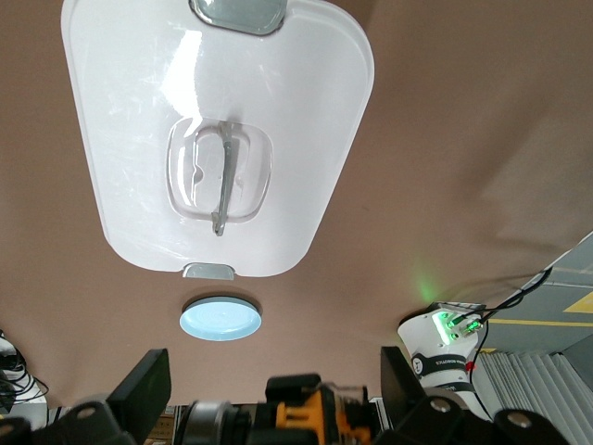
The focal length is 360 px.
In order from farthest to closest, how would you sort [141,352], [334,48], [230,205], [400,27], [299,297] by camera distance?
[141,352] → [299,297] → [400,27] → [230,205] → [334,48]

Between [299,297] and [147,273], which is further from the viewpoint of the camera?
[299,297]

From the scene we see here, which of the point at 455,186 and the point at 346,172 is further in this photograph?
the point at 455,186

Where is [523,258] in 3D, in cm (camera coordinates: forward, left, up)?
(78.5, -49.8, -7.5)

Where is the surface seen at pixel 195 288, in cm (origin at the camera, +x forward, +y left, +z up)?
(75.5, 21.8, -13.6)

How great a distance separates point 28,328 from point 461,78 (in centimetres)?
99.3

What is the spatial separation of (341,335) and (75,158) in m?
0.76

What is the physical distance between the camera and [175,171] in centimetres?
34.3

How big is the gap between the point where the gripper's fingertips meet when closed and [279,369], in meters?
1.04

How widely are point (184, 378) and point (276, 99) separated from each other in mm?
1053

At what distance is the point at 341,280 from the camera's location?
0.78 meters

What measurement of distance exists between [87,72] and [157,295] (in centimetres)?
57.8

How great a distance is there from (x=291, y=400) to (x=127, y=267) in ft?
1.83

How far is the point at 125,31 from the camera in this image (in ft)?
0.81

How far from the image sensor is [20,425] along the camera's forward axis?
0.319 feet

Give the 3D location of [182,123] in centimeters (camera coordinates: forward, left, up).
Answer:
(30.6, 10.0, 8.6)

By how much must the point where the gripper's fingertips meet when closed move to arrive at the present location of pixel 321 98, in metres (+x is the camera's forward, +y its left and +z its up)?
(0.136, -0.030, 0.165)

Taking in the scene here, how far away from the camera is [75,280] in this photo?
0.69 m

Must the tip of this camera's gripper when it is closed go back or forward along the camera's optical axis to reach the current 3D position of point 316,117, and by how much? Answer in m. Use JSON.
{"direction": "forward", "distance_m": 0.148}

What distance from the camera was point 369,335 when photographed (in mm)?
998

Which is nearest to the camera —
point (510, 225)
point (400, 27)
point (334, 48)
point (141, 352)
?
point (334, 48)

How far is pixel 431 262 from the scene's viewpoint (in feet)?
2.52

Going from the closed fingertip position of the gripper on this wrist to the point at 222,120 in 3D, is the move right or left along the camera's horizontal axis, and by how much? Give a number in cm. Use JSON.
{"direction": "left", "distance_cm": 5.4}

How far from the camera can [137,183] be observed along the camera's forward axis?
34.6cm

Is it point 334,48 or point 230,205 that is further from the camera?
point 230,205

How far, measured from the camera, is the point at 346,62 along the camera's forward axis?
0.915 feet

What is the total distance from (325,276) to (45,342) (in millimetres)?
699
